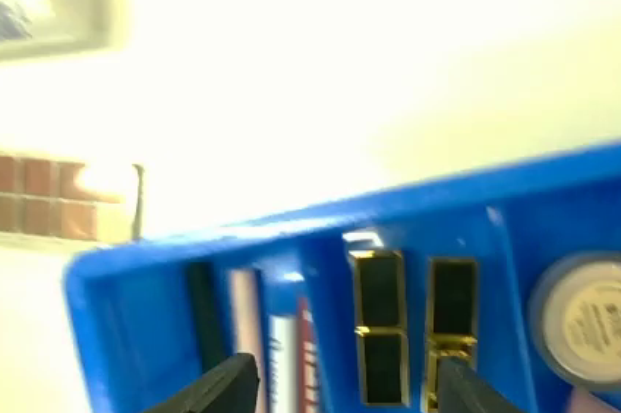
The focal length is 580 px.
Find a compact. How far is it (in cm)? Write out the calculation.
Pixel: (604, 318)
Edges: (604, 252), (604, 391)
Span in pixels = 391 − 252 = 139 px
True span ≈ 6.2 cm
Depth = focal length × true span ÷ span in pixels = 580 × 6.2 ÷ 139 = 25.9 cm
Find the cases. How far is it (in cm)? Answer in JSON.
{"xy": [380, 330], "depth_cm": 27.2}
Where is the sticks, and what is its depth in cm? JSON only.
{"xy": [281, 400], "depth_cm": 29.2}
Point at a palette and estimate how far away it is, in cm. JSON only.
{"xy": [18, 194], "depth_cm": 30.6}
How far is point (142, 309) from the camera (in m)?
0.256
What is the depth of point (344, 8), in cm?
27.7
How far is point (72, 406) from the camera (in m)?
0.324
